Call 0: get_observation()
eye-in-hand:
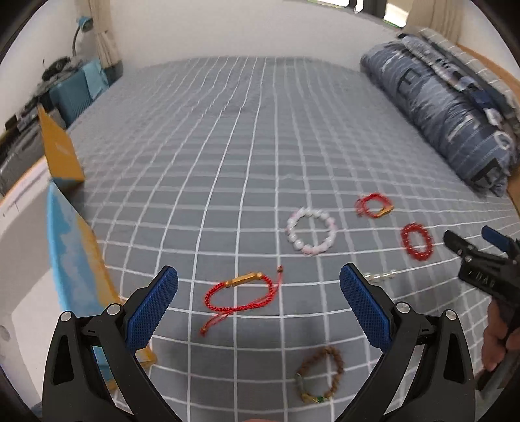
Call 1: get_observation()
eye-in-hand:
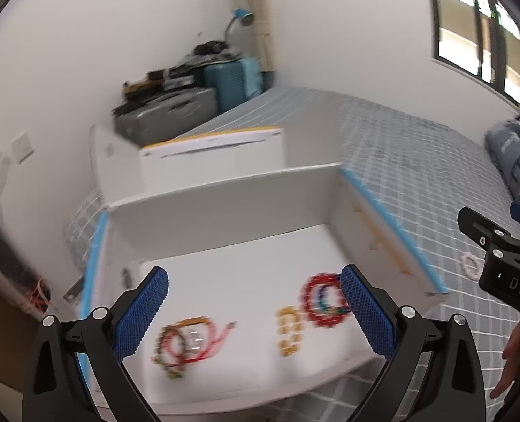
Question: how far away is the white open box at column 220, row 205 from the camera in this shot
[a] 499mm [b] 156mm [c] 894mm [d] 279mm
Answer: d

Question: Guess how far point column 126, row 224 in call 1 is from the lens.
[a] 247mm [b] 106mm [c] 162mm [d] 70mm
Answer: a

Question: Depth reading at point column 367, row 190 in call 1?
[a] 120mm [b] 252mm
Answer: b

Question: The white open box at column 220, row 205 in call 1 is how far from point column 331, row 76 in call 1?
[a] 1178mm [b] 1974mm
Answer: a

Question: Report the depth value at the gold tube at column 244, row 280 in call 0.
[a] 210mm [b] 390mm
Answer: a

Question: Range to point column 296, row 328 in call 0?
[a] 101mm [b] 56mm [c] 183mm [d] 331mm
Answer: c

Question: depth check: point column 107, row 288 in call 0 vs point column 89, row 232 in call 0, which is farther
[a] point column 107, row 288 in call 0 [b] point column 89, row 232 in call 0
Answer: b

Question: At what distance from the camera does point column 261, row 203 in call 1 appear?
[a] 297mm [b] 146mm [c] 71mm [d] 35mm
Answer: a

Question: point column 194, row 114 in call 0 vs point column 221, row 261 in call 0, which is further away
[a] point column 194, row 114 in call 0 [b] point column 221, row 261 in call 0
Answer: a

